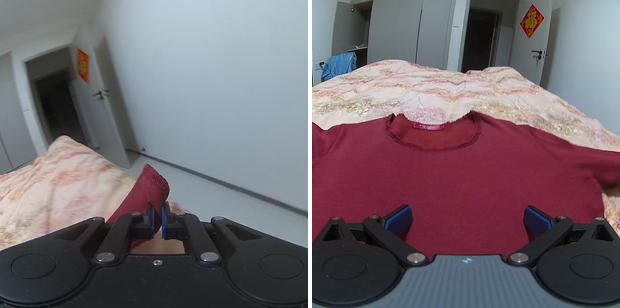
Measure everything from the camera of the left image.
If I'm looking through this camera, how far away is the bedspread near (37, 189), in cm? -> 51.0 centimeters
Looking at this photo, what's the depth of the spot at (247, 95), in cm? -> 93.2 centimeters
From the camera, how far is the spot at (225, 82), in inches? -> 40.2 inches
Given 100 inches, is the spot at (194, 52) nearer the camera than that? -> yep
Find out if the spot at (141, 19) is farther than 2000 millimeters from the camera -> nope
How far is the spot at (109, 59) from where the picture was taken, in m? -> 2.112 meters
